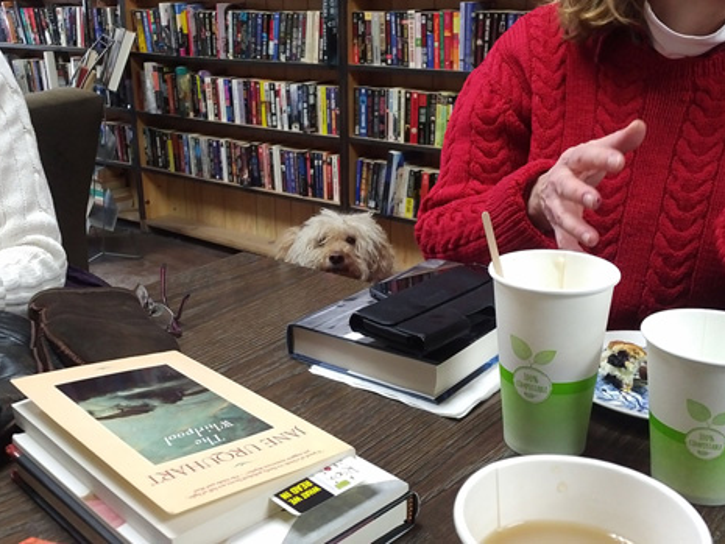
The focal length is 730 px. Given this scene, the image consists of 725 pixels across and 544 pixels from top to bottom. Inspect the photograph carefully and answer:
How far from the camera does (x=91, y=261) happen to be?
3643 millimetres

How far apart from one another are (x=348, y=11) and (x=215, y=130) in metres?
1.18

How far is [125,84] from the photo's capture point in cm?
392

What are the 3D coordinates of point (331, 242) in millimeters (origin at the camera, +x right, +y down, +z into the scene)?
(-108, -102, 2500)

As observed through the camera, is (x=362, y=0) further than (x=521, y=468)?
Yes

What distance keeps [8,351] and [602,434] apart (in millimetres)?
580

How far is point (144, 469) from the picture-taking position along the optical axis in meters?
0.50

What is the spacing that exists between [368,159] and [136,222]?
5.65 ft

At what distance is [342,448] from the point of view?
1.84 feet

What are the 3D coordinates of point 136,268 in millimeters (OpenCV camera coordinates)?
(-1118, -15, 3548)

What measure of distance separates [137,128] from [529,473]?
3909 mm

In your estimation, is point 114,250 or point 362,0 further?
point 114,250

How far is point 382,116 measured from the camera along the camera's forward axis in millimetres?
3067

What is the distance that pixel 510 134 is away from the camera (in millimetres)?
1109

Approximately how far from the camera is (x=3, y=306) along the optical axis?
94 cm

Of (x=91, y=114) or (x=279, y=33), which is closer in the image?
(x=91, y=114)

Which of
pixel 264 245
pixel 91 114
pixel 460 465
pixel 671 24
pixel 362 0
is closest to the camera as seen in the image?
pixel 460 465

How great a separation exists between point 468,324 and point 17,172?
0.73 meters

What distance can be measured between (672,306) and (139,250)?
3286 mm

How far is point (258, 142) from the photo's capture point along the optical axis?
3.67 metres

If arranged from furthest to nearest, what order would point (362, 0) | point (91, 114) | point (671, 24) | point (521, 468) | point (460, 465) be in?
1. point (362, 0)
2. point (91, 114)
3. point (671, 24)
4. point (460, 465)
5. point (521, 468)

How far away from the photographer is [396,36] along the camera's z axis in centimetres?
289

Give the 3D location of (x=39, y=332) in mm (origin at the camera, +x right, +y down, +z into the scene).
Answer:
(-337, 63, 745)
